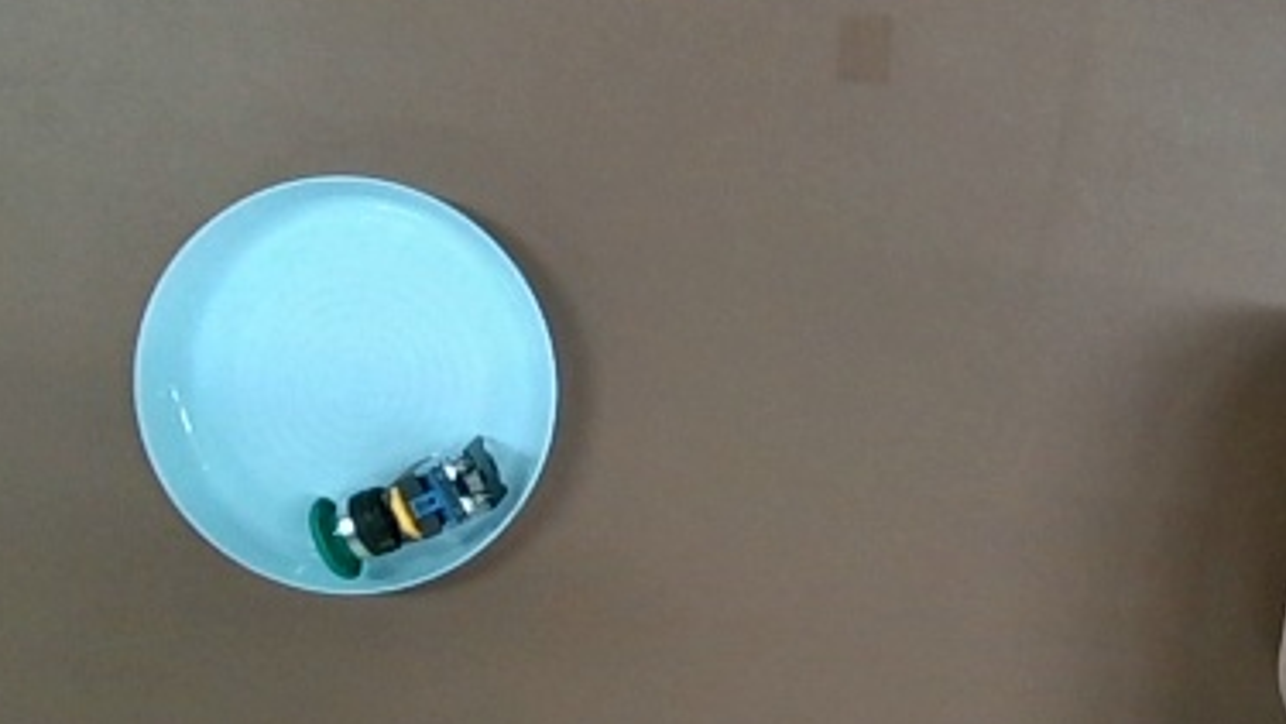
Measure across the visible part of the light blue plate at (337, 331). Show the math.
True size ≈ 18.6 cm
Opposite edges: (135, 386), (557, 386)
Size in pixels = 557 - 135 = 422 px
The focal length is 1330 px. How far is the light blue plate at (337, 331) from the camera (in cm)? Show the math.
Depth = focal length * true size / size in pixels = 1330 * 18.6 / 422 = 58.6 cm
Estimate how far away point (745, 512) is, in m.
0.607
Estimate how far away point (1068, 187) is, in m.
0.596
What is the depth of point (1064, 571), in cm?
61.2
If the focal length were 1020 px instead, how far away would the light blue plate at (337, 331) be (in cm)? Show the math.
Depth = focal length * true size / size in pixels = 1020 * 18.6 / 422 = 45.0 cm
